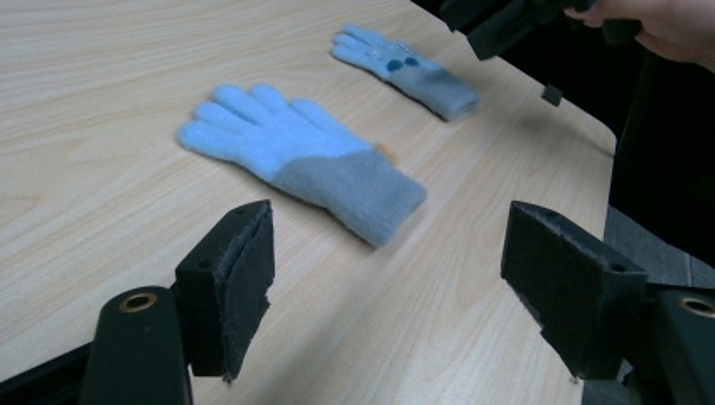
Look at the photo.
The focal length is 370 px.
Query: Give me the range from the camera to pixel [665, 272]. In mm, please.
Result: 1418 mm from the camera.
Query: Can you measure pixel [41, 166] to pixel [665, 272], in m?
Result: Best guess: 1.861 m.
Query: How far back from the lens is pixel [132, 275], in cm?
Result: It's roughly 14.0 cm from the lens.
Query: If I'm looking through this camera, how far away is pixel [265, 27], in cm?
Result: I'd estimate 29.6 cm.
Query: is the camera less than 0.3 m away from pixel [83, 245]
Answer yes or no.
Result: yes
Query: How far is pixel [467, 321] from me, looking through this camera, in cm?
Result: 17.8 cm.
